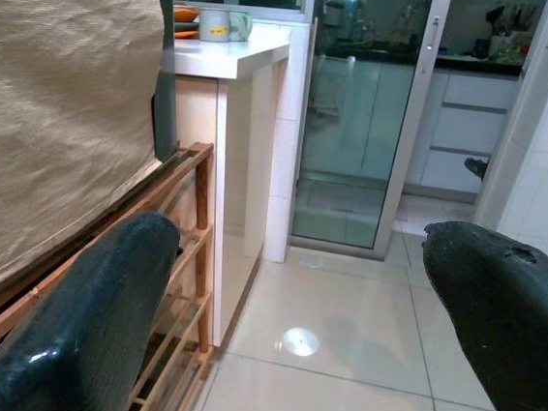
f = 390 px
Work out how far the spot at (176, 202) is from the camera's viewpoint. Round it. Use a full sentence.

The z-distance from the camera to the spot at (176, 202) is 29 inches.

For the spot at (12, 67) and the spot at (321, 0), which is farther from the camera? Use a full sentence.

Of the two, the spot at (12, 67) and the spot at (321, 0), the farther is the spot at (321, 0).

How much more distant than the spot at (49, 278) is the spot at (242, 365)? Round it. Use a full sentence.

Relative to the camera, the spot at (242, 365) is deeper than the spot at (49, 278) by 25 inches.

Under 76 inches from the camera, the spot at (311, 337)? (yes/no)

Yes

distance camera the spot at (302, 327)
Round it. Use a full sentence.

Measured from the camera, the spot at (302, 327) is 45 inches away.

